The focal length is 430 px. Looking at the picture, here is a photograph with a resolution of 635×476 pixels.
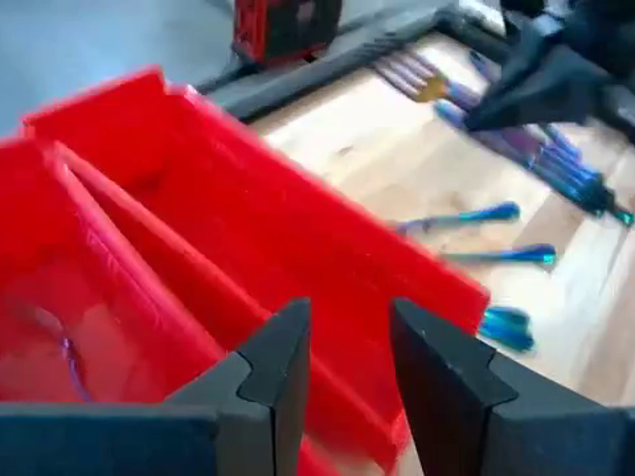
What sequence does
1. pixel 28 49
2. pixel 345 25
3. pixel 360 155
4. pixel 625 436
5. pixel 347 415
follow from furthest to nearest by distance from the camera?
pixel 345 25 > pixel 28 49 > pixel 360 155 > pixel 347 415 > pixel 625 436

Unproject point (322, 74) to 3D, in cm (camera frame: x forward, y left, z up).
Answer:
(54.2, -0.6, 20.7)

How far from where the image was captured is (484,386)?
0.063 m

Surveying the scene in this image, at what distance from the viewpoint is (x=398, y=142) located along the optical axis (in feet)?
1.647

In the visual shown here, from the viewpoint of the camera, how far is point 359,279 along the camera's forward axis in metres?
0.301

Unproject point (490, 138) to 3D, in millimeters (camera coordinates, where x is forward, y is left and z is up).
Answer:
(539, -217, 126)

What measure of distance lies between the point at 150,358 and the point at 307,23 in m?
2.045

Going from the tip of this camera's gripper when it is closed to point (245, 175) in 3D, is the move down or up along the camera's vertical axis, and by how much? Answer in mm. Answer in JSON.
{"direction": "up", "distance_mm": 67}

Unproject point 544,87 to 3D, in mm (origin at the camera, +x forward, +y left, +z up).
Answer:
(290, -153, 102)

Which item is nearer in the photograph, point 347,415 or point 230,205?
point 347,415

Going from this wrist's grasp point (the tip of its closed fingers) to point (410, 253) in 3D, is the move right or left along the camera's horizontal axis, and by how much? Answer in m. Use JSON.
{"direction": "right", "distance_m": 0.048}

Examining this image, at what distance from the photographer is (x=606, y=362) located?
363mm

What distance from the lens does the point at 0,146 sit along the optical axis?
0.262 metres

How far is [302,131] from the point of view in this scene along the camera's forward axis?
18.92 inches

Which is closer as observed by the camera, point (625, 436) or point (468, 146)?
point (625, 436)

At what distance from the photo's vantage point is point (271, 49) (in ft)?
6.414

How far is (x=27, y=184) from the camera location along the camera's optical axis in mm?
285

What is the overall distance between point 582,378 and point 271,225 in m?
0.283

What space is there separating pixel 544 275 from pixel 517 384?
397mm

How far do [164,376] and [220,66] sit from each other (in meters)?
2.029

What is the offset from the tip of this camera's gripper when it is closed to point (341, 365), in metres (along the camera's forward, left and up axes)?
(0.201, -0.008, -0.073)

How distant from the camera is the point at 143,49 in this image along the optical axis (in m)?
2.021

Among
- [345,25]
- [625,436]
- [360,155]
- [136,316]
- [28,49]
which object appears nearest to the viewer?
[625,436]

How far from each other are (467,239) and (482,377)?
0.379m

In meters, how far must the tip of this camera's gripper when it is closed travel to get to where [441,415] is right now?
0.039

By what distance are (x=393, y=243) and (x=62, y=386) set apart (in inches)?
8.98

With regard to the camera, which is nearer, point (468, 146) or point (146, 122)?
point (146, 122)
